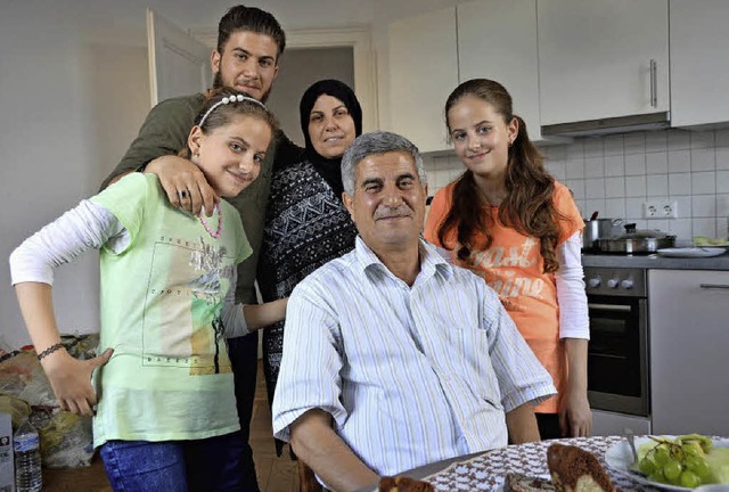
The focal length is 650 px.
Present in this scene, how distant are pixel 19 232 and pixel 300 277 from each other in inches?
98.8

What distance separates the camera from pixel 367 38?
4270 mm

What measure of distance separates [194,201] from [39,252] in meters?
0.29

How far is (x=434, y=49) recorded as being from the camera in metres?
3.62

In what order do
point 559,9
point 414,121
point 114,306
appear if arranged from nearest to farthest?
point 114,306 < point 559,9 < point 414,121

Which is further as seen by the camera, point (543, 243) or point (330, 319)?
point (543, 243)

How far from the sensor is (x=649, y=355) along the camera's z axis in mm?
2750

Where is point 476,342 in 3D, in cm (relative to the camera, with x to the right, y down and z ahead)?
(23, 19, 132)

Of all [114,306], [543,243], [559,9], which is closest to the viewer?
[114,306]

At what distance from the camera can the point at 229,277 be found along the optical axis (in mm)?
1454

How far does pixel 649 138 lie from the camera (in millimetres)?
3297

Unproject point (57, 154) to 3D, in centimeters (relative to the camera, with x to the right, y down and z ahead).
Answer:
(-176, -53, 375)

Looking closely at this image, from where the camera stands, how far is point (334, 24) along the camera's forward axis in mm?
4305

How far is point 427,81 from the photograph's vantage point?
12.1 ft

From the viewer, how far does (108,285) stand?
1.25m

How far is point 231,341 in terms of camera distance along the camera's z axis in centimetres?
176

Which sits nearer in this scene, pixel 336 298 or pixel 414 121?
pixel 336 298

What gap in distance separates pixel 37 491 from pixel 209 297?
6.82ft

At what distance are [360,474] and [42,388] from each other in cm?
251

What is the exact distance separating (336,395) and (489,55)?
268cm

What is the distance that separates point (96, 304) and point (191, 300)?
2.92 meters

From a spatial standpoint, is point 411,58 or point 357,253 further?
point 411,58

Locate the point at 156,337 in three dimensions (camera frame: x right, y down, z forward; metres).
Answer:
(-0.40, 0.17, 1.24)
